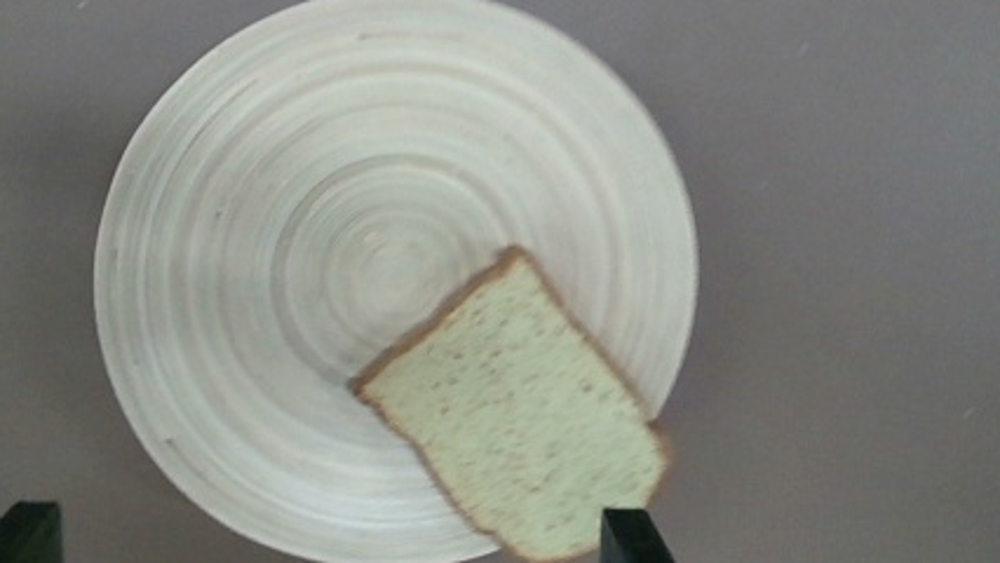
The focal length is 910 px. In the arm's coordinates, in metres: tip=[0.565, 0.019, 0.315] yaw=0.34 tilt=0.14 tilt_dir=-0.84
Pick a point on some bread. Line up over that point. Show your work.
Bread: pixel (522, 418)
Spot straight below the gripper: (339, 174)
Error right in the picture ≈ 0.089 m
Error up in the picture ≈ -0.121 m
Picture right, in the arm's axes = (cos(yaw), sin(yaw)) = (cos(0.34), sin(0.34)) = (0.943, 0.333)
Picture up, in the arm's axes = (-sin(yaw), cos(yaw)) = (-0.333, 0.943)
Move = error right × picture right + error up × picture up = 0.089 × (0.943, 0.333) + (-0.121) × (-0.333, 0.943) = (0.124, -0.084) m
Target = tip + move = (0.565, 0.019) + (0.124, -0.084) = (0.689, -0.065) m
Length of the move = √(0.124² + (-0.084)²) = 0.150 m
Lined up before moving (within 0.02 m)? 0.150 ≥ 0.02, so no
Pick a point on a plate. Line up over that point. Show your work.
Plate: pixel (350, 158)
Spot straight below the gripper: (339, 174)
Error right in the picture ≈ 0.006 m
Error up in the picture ≈ 0.008 m
Picture right, in the arm's axes = (cos(yaw), sin(yaw)) = (cos(0.34), sin(0.34)) = (0.943, 0.333)
Picture up, in the arm's axes = (-sin(yaw), cos(yaw)) = (-0.333, 0.943)
Move = error right × picture right + error up × picture up = 0.006 × (0.943, 0.333) + 0.008 × (-0.333, 0.943) = (0.003, 0.010) m
Target = tip + move = (0.565, 0.019) + (0.003, 0.010) = (0.568, 0.029) m
Length of the move = √(0.003² + 0.010²) = 0.010 m
Lined up before moving (within 0.02 m)? 0.010 < 0.02, so yes
